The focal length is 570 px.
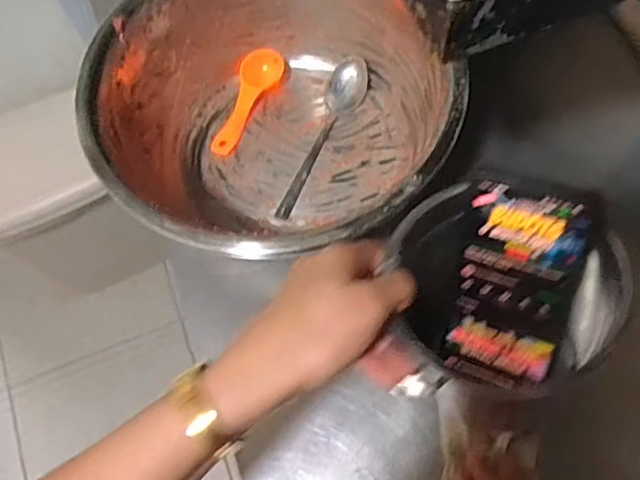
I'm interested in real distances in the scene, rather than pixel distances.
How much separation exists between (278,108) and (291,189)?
0.092 meters

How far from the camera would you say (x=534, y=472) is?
16.51 inches

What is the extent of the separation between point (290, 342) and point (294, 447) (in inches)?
8.21

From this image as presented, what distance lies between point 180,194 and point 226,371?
298 millimetres

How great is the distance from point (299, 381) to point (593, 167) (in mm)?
441

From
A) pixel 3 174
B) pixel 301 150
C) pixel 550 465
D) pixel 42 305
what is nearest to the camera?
pixel 550 465

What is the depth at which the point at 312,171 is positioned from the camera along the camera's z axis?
53.6cm

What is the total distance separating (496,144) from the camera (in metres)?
0.556

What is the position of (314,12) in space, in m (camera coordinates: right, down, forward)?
(-0.003, -0.217, 0.545)

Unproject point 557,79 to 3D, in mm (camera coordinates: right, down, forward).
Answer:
(234, -157, 540)

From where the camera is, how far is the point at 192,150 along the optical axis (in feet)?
1.813

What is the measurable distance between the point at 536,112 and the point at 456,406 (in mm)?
301

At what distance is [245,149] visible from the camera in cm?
54.9

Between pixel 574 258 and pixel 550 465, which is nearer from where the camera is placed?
pixel 574 258

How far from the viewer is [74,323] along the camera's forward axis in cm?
145.7

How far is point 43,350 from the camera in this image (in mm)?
1434

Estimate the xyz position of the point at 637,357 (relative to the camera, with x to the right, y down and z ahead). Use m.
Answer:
(0.263, 0.097, 0.451)

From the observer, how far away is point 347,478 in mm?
436

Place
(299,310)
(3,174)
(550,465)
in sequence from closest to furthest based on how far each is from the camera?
(299,310), (550,465), (3,174)

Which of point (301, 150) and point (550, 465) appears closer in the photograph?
point (550, 465)

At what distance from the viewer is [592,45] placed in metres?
0.527

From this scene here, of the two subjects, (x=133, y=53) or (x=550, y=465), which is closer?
(x=550, y=465)

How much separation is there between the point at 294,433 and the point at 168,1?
374 millimetres
